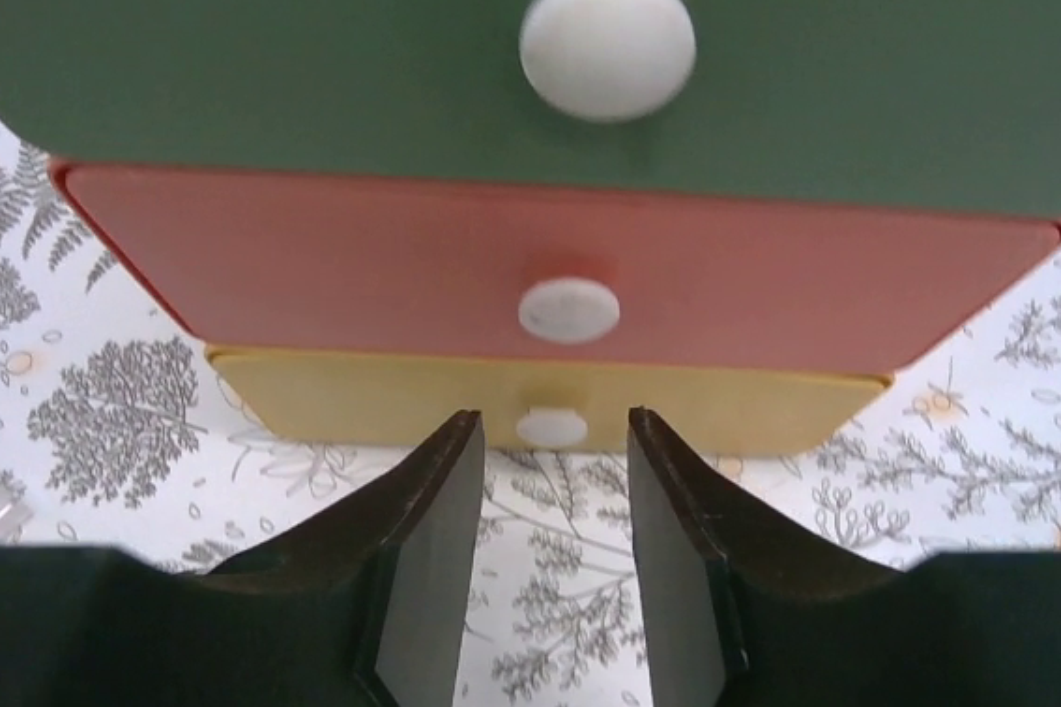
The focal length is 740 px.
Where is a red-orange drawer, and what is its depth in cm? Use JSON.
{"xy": [307, 260], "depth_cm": 14.8}
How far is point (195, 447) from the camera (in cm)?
25.3
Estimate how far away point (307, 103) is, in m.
0.11
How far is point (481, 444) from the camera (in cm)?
14.6
